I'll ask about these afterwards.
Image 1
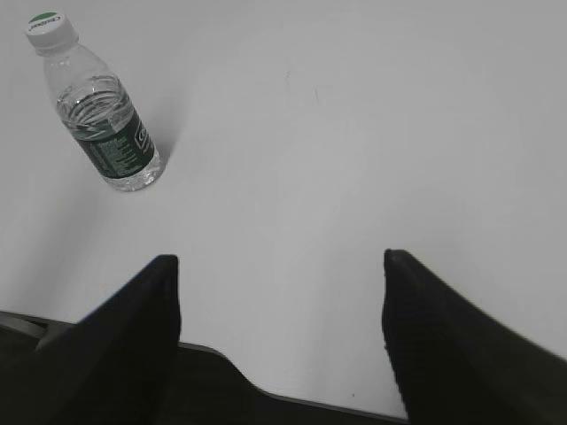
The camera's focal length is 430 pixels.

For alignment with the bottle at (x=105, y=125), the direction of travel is left.
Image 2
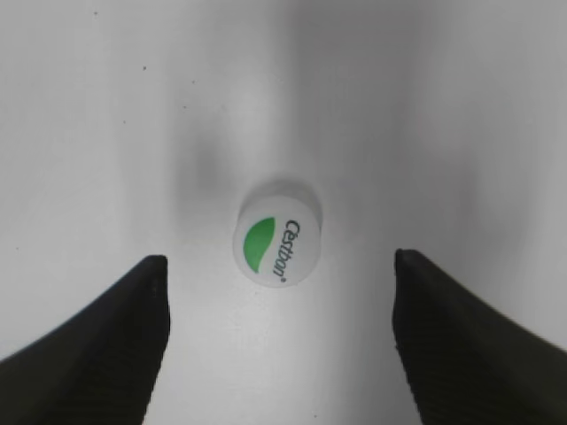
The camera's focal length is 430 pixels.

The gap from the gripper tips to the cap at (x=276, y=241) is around 0.029 meters.
